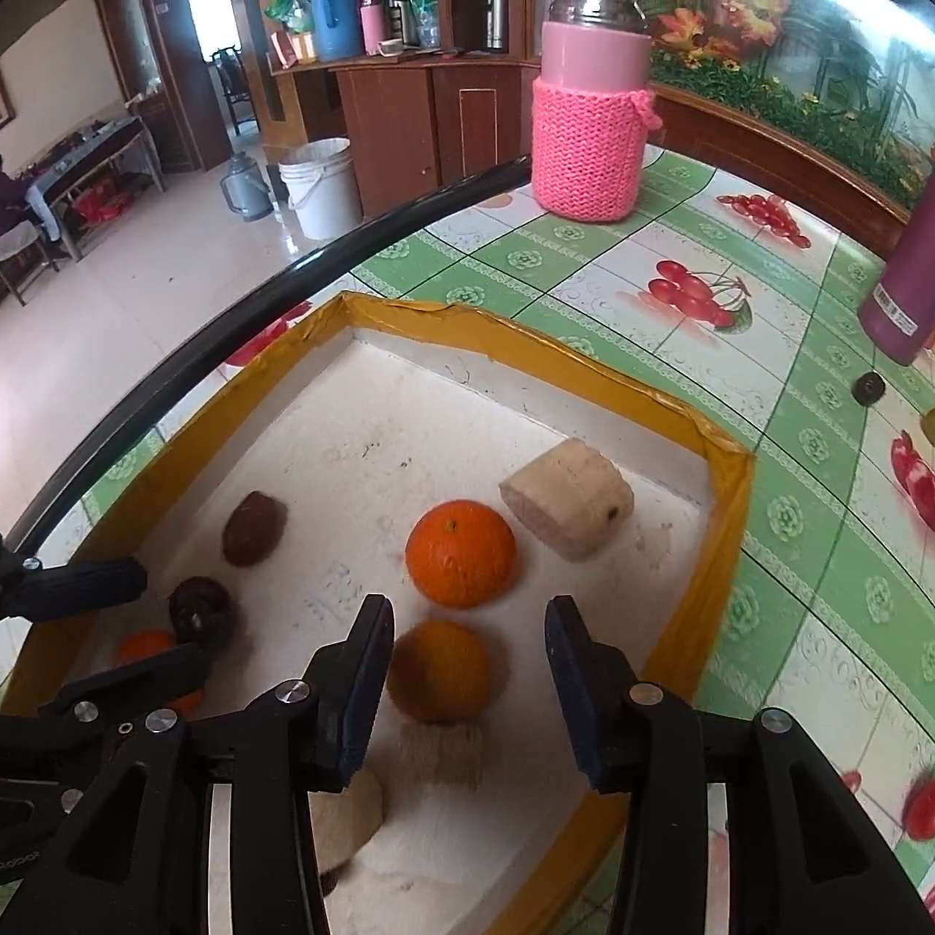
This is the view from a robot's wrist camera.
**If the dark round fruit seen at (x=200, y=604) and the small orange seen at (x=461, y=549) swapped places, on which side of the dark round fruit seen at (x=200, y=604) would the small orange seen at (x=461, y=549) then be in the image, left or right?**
left

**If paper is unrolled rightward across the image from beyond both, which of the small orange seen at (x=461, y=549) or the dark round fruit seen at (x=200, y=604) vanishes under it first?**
the dark round fruit

